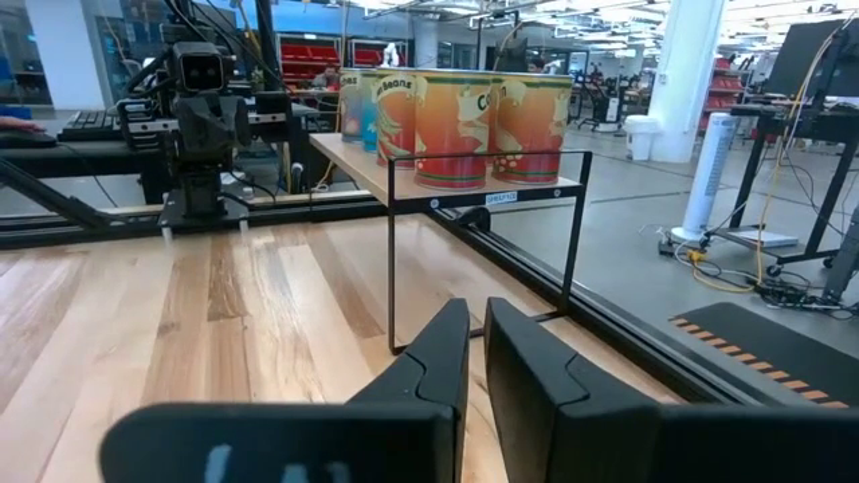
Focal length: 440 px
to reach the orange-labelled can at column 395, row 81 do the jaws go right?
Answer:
no
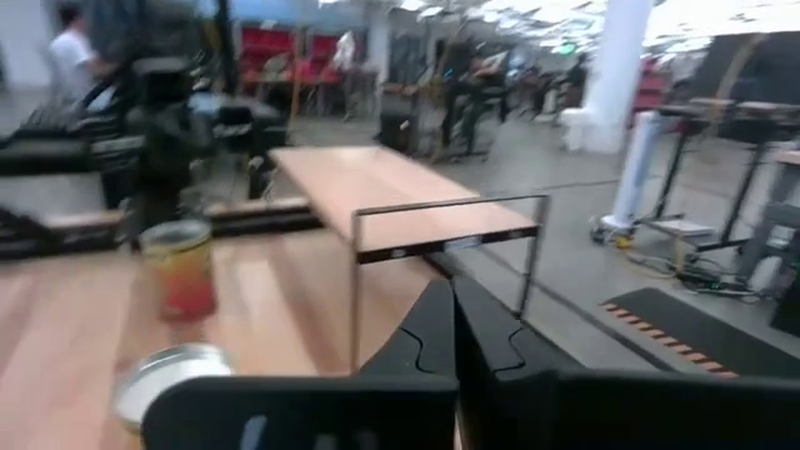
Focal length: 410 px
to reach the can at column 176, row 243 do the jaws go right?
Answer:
no
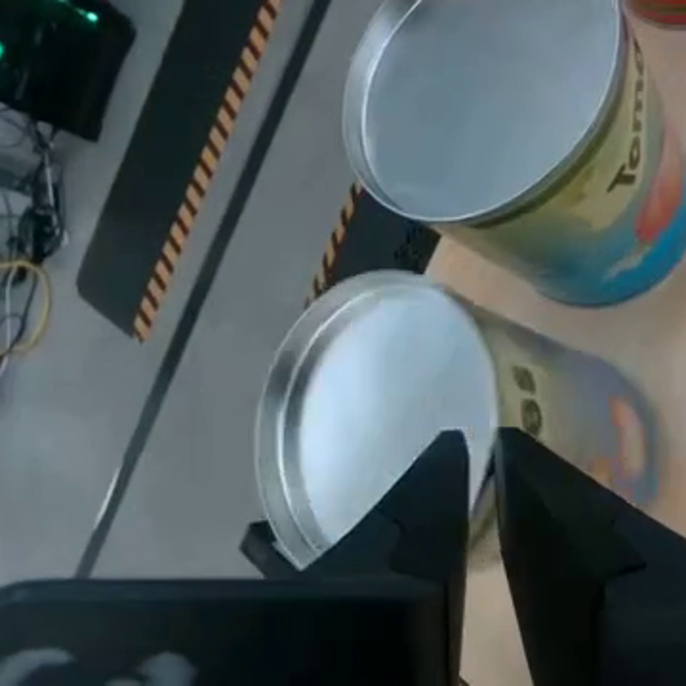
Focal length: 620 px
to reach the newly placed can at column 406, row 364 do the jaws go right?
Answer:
no
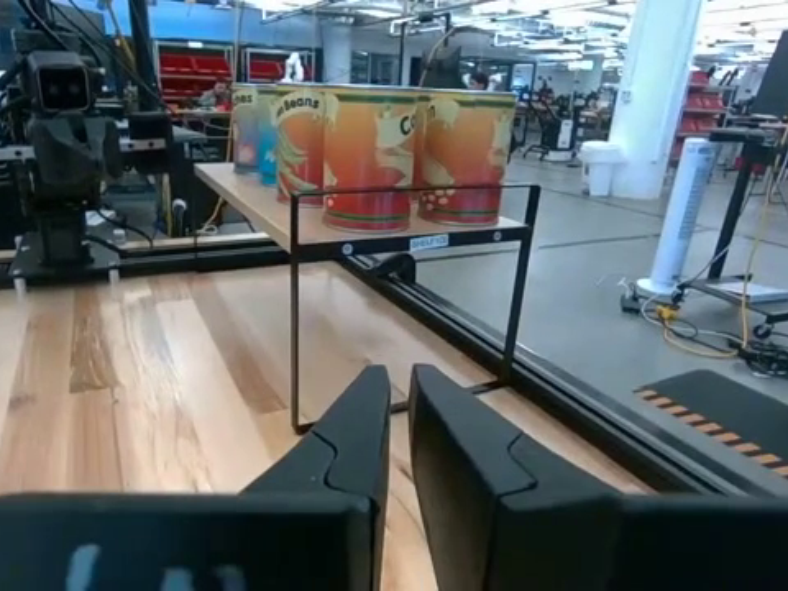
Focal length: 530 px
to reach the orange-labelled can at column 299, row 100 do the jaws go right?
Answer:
no
